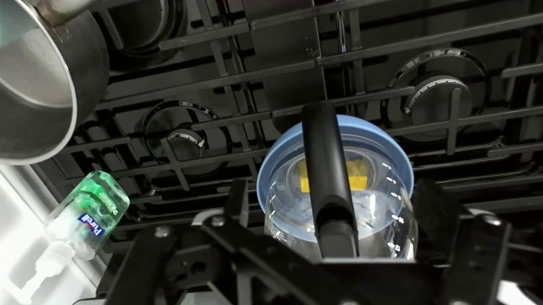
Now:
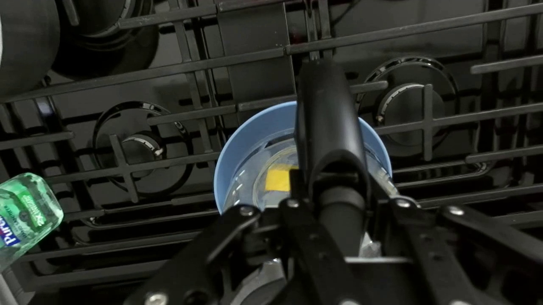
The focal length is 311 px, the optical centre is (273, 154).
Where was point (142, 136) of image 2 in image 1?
[186, 130]
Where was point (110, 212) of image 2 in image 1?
[164, 190]
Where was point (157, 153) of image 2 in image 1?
[200, 145]
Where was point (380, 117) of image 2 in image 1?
[407, 110]
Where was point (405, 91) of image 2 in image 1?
[435, 87]
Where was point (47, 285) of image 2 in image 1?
[123, 247]
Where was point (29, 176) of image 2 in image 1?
[99, 173]
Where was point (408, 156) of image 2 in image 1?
[432, 144]
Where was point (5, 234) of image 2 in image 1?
[93, 227]
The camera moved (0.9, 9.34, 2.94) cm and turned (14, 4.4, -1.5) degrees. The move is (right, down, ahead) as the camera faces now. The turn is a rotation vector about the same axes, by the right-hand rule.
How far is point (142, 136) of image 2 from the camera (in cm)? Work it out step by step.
Match in image 1: (186, 130)
Lens distortion: small
Corrected for the turn = (186, 130) rotated by (-14, -4.4, 1.5) degrees = (158, 204)
Disparity in y = 204 - 136 = 68 px
Pixels from centre = 204 - 154 = 50 px
Depth = (focal length · move down - pixels from centre · move ahead) / disparity = (311 · 9.34 - 50 · 2.94) / 68 = (2904.74 - 147) / 68 = 2757.74 / 68 = 40.6 cm
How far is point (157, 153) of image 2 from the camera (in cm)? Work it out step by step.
Match in image 1: (200, 145)
Lens distortion: small
Corrected for the turn = (200, 145) rotated by (-14, -4.4, 1.5) degrees = (171, 220)
Disparity in y = 220 - 153 = 67 px
Pixels from centre = 220 - 154 = 66 px
Depth = (focal length · move down - pixels from centre · move ahead) / disparity = (311 · 9.34 - 66 · 2.94) / 67 = (2904.74 - 194.04) / 67 = 2710.7 / 67 = 40.5 cm
